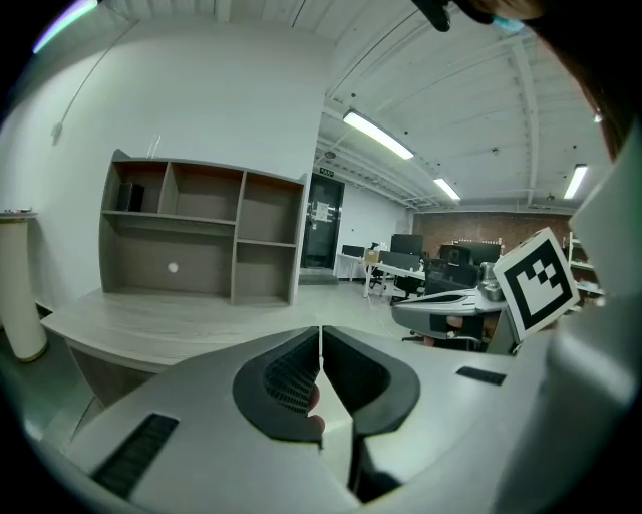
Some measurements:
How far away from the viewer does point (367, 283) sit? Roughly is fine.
approximately 2.8 m
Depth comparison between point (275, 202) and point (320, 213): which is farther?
point (320, 213)
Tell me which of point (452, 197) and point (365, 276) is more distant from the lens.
point (365, 276)
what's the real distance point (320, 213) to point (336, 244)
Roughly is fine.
approximately 0.9 m
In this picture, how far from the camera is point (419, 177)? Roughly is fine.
approximately 2.9 m
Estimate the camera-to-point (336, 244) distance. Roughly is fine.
approximately 3.8 m
